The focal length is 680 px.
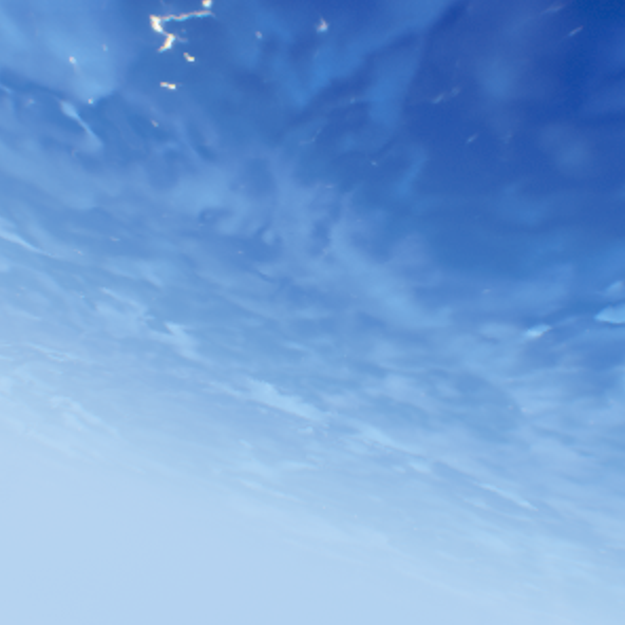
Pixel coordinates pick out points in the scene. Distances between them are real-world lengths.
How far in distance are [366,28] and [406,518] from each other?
34.0 m

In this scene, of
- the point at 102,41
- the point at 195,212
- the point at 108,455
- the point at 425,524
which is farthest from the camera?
the point at 108,455

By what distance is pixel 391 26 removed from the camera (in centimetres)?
802

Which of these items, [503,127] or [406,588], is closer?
[503,127]

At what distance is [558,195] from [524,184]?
0.54m

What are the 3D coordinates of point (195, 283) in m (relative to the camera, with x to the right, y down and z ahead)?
(-2.93, -0.81, 17.16)

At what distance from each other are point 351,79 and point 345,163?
1.95 metres

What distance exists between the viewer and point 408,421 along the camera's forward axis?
2237cm

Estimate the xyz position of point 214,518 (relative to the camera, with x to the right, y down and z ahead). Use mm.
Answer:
(-9378, 19468, 68110)

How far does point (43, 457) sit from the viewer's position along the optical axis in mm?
62543

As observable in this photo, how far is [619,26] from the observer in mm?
7098

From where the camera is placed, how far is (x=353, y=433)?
1013 inches

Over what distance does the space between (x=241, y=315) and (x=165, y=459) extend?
28.1m

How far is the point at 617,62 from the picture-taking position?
296 inches

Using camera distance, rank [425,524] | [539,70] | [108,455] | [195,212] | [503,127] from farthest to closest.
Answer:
[108,455], [425,524], [195,212], [503,127], [539,70]

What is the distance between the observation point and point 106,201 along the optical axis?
14.5 m

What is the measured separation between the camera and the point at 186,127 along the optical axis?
11.2 m

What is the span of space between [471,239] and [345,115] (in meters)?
3.48

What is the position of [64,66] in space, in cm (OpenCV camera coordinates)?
(-397, -399, 1065)

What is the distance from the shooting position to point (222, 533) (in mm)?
80355

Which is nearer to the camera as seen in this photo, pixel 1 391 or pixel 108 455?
pixel 1 391

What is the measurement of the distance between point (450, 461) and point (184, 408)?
11592mm

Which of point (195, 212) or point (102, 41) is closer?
point (102, 41)
